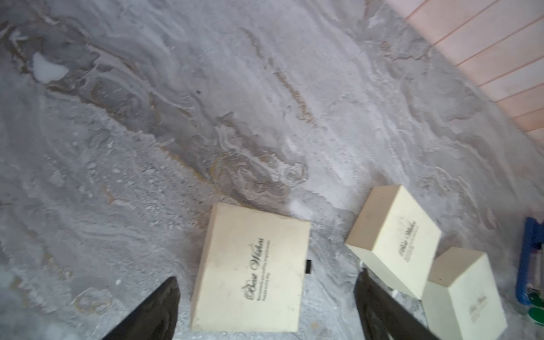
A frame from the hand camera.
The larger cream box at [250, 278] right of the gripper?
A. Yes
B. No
B

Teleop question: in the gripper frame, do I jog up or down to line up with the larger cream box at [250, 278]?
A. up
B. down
B

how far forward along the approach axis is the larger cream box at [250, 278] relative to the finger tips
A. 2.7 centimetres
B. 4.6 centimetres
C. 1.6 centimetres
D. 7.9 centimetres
A

